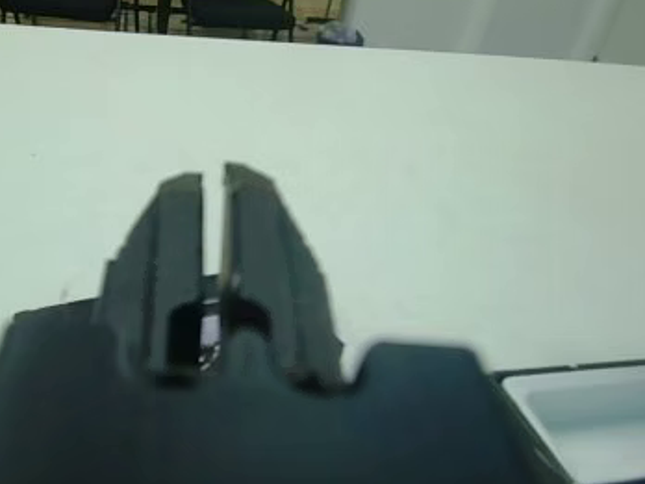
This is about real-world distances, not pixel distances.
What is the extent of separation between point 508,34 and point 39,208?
9.747 feet

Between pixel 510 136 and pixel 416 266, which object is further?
pixel 510 136

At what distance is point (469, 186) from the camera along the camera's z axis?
0.405 metres

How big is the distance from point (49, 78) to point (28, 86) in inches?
1.01

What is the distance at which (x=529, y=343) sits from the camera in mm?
271

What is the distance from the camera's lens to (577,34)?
2.881 meters

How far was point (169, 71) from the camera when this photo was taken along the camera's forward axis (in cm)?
50.8

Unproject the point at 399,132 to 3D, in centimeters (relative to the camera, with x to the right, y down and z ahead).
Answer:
(6.1, -9.0, 47.1)

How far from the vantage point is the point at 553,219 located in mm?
383

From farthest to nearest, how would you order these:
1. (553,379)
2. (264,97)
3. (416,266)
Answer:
(264,97) > (416,266) > (553,379)

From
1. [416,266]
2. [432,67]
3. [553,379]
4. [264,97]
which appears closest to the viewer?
[553,379]

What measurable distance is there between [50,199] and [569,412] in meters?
0.263

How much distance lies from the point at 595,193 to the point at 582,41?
2822mm

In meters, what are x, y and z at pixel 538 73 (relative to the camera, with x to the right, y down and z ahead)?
(0.247, -0.199, 0.706)

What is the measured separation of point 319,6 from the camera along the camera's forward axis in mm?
2799

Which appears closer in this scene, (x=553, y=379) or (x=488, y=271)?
(x=553, y=379)

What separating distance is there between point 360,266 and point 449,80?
39.5cm

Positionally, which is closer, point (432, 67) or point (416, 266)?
point (416, 266)

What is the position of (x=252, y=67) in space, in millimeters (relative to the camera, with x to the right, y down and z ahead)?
(-71, -181, 562)

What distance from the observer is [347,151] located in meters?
0.420

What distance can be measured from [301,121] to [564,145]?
220mm

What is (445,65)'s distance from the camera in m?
0.682

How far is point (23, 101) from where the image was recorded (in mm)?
392
